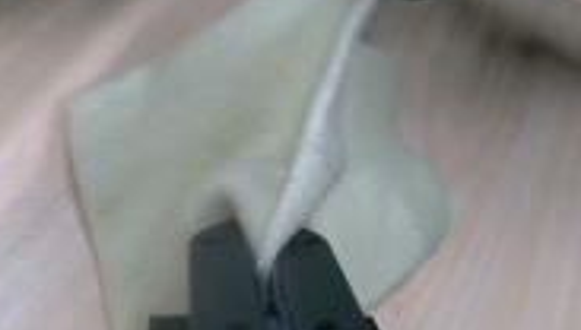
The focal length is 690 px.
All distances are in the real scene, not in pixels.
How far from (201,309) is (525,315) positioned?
0.447ft

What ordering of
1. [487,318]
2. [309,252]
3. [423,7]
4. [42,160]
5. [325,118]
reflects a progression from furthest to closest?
[423,7] > [487,318] > [42,160] > [325,118] > [309,252]

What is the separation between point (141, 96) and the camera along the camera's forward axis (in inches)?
6.54

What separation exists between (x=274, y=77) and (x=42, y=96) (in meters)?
0.059

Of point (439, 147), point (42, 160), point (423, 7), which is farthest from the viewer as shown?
point (423, 7)

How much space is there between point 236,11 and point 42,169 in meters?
0.059

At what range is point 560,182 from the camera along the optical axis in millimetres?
241

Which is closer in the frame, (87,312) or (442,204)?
(87,312)

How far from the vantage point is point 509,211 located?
0.220m

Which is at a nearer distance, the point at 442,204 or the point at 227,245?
the point at 227,245

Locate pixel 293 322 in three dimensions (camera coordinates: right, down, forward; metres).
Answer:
(0.000, 0.019, 0.082)

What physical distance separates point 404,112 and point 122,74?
9.1 cm

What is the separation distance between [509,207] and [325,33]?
10.3 centimetres

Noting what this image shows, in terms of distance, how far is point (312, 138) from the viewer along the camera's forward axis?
12.5cm

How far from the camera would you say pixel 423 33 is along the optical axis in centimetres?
25.8

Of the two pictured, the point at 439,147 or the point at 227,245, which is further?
the point at 439,147

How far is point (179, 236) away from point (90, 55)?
7.0 cm

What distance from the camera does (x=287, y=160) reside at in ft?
0.403

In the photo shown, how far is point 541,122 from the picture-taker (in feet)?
0.846

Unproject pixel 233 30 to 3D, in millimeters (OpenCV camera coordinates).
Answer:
(-14, -31, 165)

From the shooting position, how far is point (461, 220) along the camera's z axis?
20.7 centimetres

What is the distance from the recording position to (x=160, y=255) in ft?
0.436

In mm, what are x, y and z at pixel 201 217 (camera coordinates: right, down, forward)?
(-16, 10, 124)
